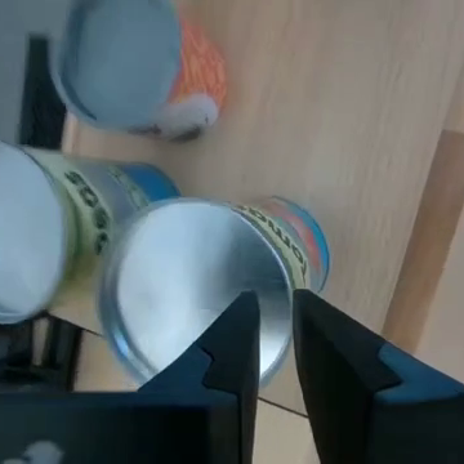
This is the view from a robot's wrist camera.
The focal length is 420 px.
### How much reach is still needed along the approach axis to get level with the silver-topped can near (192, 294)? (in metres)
0.020 m.

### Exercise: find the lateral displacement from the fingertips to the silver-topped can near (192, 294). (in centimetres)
Left by 2.3 cm.

